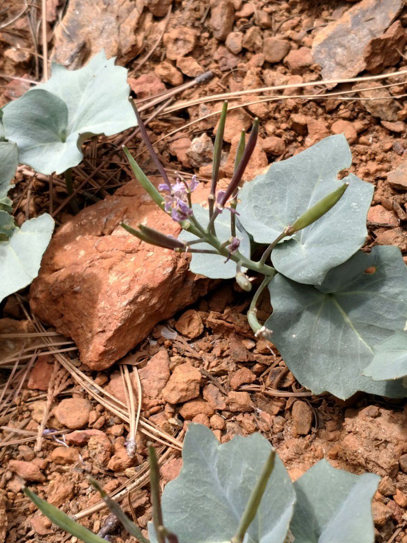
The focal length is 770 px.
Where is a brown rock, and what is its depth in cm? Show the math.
Position in the image: (113, 278)
Opposite edges: (76, 343), (210, 158)
Apparent span = √((210 − 76)² + (343 − 158)²) = 228 px
Real span ≈ 12.1 cm
Depth = focal length × real span ÷ apparent span = 770 × 12.1 ÷ 228 = 40.9 cm
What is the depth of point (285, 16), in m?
0.488
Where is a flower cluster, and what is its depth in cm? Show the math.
Position in the image: (178, 198)
Opposite edges: (175, 220), (181, 179)
Apparent span = √((181 − 175)² + (220 − 179)²) = 41 px
Real span ≈ 1.7 cm
Depth = focal length × real span ÷ apparent span = 770 × 1.7 ÷ 41 = 31.9 cm
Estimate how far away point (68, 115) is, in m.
0.437
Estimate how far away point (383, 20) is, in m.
0.449
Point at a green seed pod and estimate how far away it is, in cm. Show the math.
Position in the image: (317, 210)
Opposite edges: (287, 234), (348, 185)
Apparent span = √((348 − 287)² + (234 − 185)²) = 78 px
Real span ≈ 3.2 cm
Depth = focal length × real span ÷ apparent span = 770 × 3.2 ÷ 78 = 31.6 cm
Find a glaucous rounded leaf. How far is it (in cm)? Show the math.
Position in the image: (300, 196)
Opposite edges: (290, 278), (327, 137)
Apparent span = √((327 − 290)² + (278 − 137)²) = 146 px
Real span ≈ 7.0 cm
Depth = focal length × real span ÷ apparent span = 770 × 7.0 ÷ 146 = 36.9 cm
